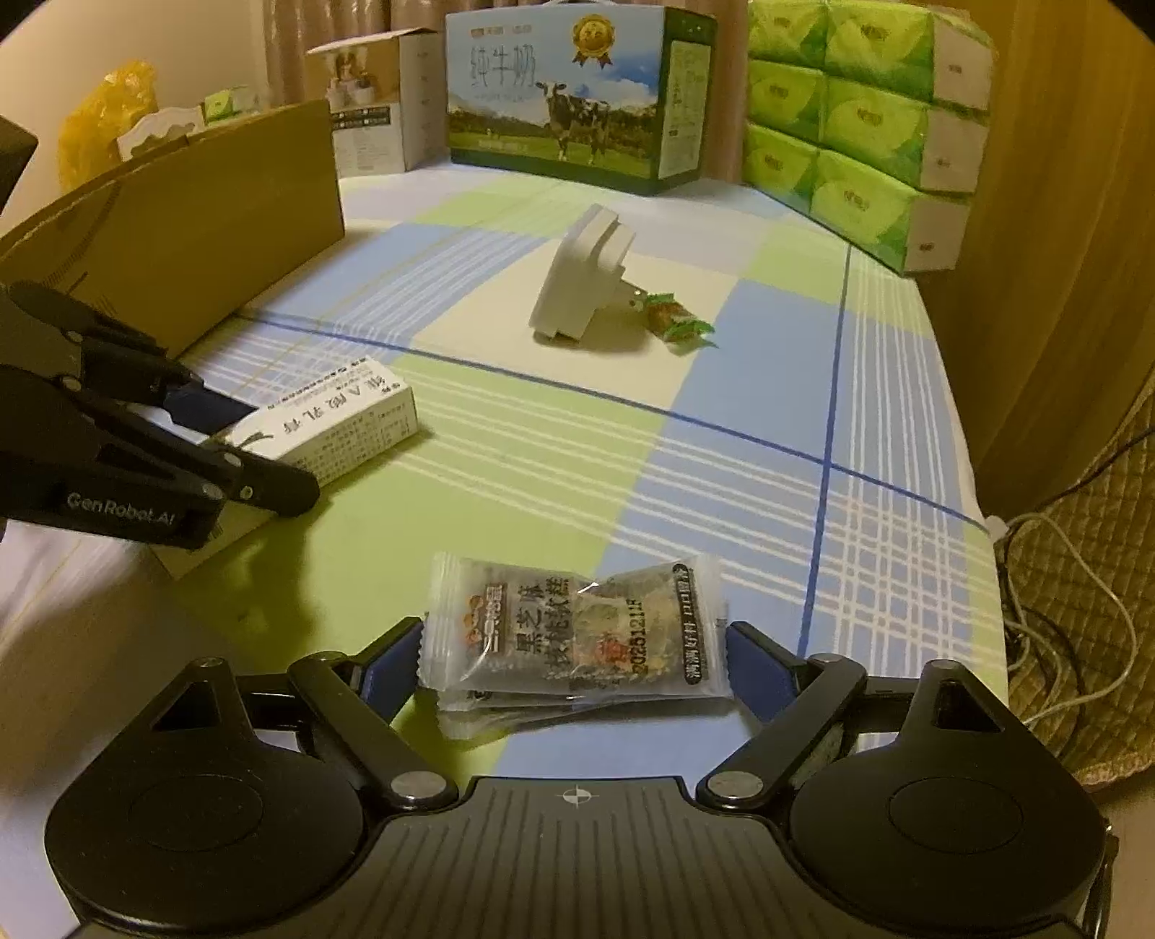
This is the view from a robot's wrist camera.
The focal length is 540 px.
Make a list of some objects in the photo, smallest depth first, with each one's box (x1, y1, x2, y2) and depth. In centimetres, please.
white cardboard box: [153, 358, 418, 579], 19.8 cm
brown cardboard box: [0, 102, 344, 355], 23.3 cm
white plastic device: [529, 204, 646, 339], 23.6 cm
green wrapped candy: [645, 293, 715, 344], 27.5 cm
green tissue pack: [821, 78, 988, 193], 29.1 cm
green tissue pack: [809, 150, 969, 273], 34.7 cm
blue milk carton box: [445, 3, 717, 194], 40.5 cm
green tissue pack: [747, 60, 827, 144], 40.6 cm
white cardboard box: [305, 29, 446, 177], 45.8 cm
green tissue pack: [743, 123, 819, 213], 46.4 cm

